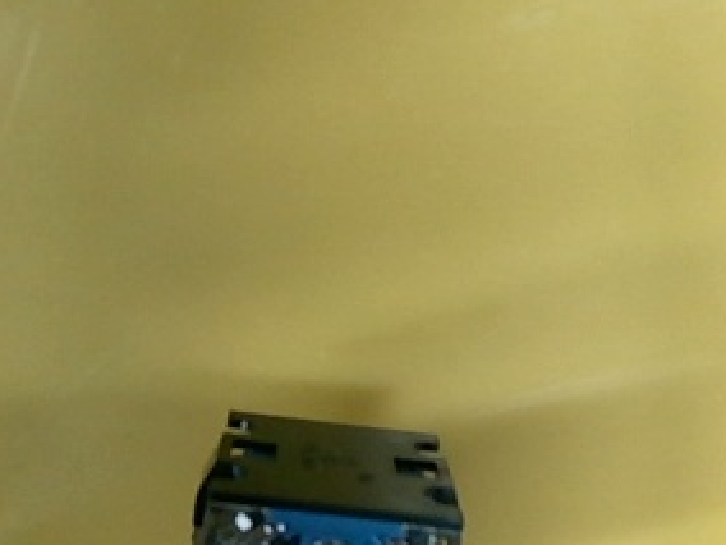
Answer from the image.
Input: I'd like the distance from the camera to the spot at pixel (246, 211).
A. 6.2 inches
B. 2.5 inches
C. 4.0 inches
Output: A
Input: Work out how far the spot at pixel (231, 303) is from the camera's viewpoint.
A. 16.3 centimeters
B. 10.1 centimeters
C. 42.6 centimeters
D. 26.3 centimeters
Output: A
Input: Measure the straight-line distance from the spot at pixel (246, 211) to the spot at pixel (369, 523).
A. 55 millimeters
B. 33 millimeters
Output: A
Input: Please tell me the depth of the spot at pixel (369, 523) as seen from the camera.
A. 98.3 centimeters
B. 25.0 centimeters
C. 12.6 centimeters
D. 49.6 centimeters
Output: C
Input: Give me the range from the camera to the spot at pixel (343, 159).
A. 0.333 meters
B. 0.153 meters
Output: B
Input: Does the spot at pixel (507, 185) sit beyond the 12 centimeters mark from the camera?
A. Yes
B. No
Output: A
